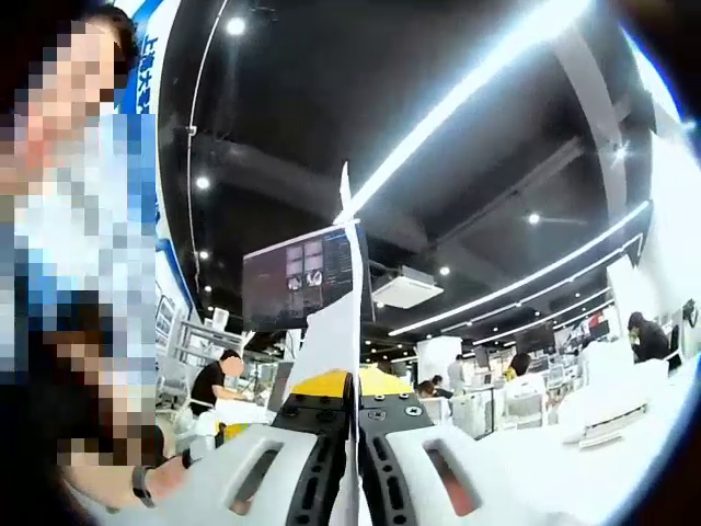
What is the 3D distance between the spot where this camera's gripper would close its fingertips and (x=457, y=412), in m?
2.943

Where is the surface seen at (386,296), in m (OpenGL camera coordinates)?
(0.539, -0.468, -3.528)

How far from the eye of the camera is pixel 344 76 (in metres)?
1.369

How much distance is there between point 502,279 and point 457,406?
243.5 centimetres

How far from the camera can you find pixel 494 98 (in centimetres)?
129.9

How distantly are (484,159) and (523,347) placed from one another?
2229 mm

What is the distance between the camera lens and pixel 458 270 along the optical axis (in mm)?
3380

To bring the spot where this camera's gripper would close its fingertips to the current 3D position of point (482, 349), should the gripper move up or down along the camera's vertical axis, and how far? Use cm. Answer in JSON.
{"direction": "down", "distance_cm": 118.5}

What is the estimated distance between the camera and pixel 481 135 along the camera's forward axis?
1649 mm

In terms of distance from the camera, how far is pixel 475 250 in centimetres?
298.0

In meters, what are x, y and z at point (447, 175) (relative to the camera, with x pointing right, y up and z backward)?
(0.986, 0.927, -2.094)

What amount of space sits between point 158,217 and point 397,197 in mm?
2712

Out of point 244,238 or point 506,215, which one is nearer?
point 506,215

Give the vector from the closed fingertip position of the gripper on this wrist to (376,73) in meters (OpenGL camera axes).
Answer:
(0.184, 1.563, -1.207)

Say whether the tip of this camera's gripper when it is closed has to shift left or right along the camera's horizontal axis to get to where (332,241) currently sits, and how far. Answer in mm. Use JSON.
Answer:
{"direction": "left", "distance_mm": 76}

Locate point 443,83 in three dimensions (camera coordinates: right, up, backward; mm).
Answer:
(737, 1465, -1309)

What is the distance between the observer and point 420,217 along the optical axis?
2.612 meters

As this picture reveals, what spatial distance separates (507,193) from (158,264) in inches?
171.69

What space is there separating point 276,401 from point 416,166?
2198 millimetres

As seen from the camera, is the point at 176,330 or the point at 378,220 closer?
the point at 378,220

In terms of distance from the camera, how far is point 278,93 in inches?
58.51

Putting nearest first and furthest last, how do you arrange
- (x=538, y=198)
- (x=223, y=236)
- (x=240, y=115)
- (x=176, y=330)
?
(x=240, y=115) < (x=538, y=198) < (x=223, y=236) < (x=176, y=330)

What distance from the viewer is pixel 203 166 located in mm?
2016

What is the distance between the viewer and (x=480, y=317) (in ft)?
16.183

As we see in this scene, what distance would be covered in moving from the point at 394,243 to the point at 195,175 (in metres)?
2.673

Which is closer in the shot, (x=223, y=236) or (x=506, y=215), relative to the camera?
(x=506, y=215)

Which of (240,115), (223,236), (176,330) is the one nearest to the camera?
(240,115)
